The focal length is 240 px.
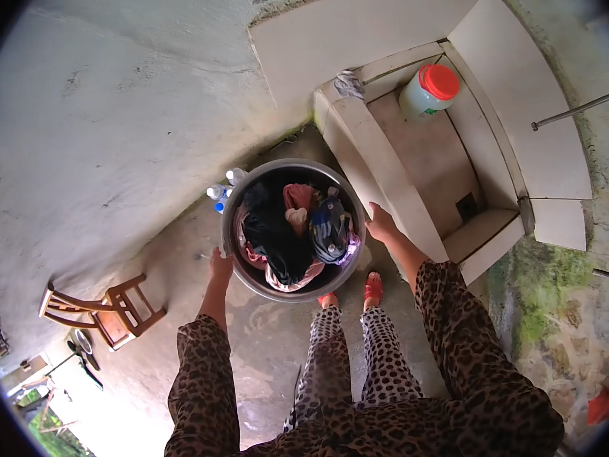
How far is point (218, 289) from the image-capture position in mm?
492

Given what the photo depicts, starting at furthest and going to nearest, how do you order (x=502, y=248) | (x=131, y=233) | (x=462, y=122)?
1. (x=131, y=233)
2. (x=462, y=122)
3. (x=502, y=248)

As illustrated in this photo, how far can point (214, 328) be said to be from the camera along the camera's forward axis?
1.249 feet

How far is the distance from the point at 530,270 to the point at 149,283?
2.201 m

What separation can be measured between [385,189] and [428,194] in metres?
0.393

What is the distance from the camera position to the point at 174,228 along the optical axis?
1.126 metres

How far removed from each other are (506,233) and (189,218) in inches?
58.43

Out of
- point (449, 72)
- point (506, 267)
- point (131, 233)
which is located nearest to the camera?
point (449, 72)

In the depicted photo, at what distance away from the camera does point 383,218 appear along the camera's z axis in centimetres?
55.9

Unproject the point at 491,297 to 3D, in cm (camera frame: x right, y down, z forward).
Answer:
(127.3, 50.2, 118.3)

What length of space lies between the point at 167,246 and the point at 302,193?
0.940 metres

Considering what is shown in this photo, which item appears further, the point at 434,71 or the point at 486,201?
the point at 486,201

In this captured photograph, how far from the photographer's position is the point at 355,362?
114.0 cm

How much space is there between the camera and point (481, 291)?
1.150 meters

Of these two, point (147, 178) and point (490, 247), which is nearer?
point (147, 178)

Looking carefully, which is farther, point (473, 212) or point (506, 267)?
point (506, 267)

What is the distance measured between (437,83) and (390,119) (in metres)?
0.314

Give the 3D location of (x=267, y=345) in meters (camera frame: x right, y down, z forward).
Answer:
(-0.212, 0.649, 1.170)

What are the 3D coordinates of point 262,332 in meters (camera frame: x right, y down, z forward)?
(-0.227, 0.558, 1.161)

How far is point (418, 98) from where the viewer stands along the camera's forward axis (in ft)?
2.381

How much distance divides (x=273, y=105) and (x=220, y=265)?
51.7 centimetres

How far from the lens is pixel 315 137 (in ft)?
3.510

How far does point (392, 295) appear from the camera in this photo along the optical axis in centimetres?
116.3
